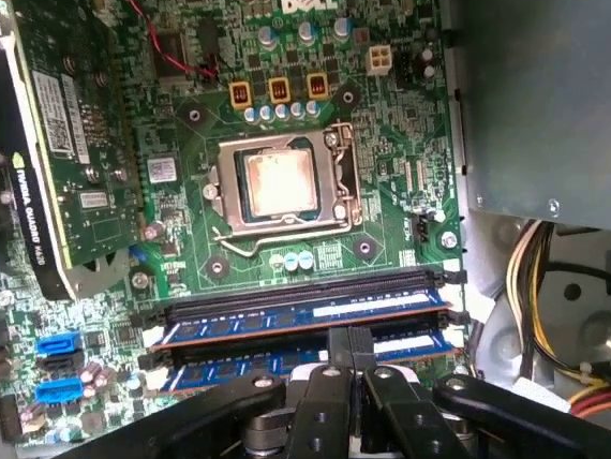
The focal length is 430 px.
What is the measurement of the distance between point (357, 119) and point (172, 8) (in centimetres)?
10.3

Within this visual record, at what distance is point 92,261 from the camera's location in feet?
0.53

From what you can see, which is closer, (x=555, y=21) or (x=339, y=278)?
(x=555, y=21)

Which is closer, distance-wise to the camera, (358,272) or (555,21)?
(555,21)

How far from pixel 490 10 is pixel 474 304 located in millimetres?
141

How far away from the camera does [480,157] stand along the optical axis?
7.99 inches

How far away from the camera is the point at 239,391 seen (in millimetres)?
110

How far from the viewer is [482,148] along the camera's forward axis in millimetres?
199

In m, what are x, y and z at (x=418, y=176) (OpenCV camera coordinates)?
(0.057, -0.027, 0.212)

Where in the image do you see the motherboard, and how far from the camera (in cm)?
(294,95), 20.5 cm

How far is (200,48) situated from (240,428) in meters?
0.17

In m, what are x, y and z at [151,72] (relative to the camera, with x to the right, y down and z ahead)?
(-0.074, -0.075, 0.204)

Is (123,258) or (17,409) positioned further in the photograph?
(17,409)

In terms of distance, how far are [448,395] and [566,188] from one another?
3.26 inches

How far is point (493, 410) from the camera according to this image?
0.10 m

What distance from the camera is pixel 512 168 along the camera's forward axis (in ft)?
0.57

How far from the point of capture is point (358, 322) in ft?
0.64

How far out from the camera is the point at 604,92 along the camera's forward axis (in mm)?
117
